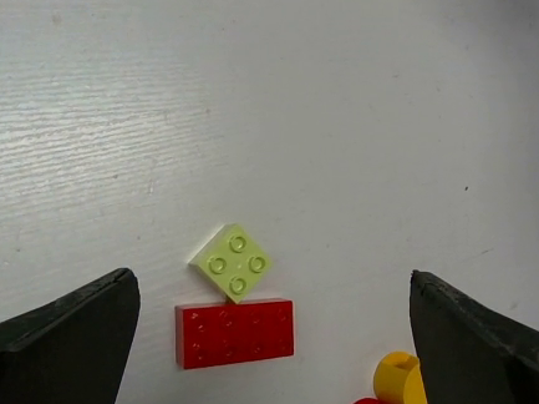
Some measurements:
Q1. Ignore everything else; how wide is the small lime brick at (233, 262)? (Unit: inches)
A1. Around 1.4 inches across.

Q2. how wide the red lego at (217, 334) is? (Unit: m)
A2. That'd be about 0.031 meters.

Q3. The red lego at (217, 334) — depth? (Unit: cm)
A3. 26.0 centimeters or so.

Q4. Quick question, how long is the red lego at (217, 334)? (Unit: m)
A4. It comes to about 0.065 meters.

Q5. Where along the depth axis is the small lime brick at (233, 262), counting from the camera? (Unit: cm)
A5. It's about 26.6 centimeters away.

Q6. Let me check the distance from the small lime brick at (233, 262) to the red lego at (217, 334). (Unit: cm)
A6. I'd say 3.9 centimeters.

